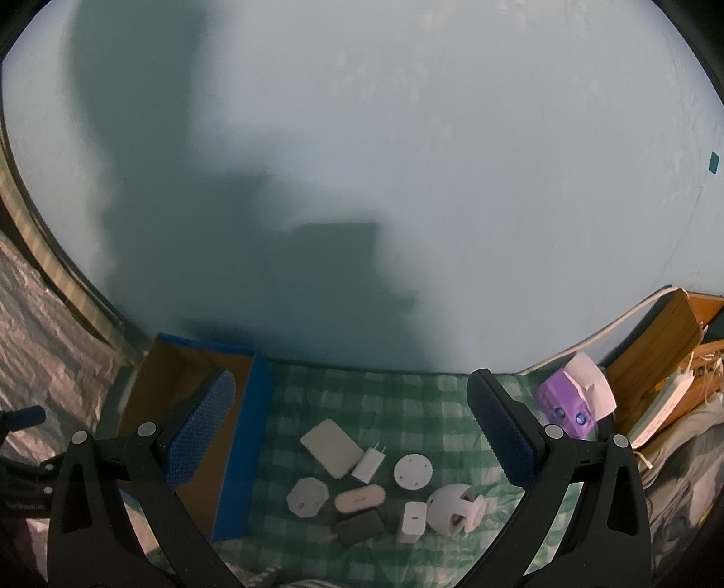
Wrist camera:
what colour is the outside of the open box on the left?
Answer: blue
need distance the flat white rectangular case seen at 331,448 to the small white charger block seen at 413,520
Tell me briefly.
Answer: About 16.0 cm.
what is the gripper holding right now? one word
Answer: nothing
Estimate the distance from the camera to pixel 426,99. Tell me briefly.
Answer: Close to 15.2 cm.
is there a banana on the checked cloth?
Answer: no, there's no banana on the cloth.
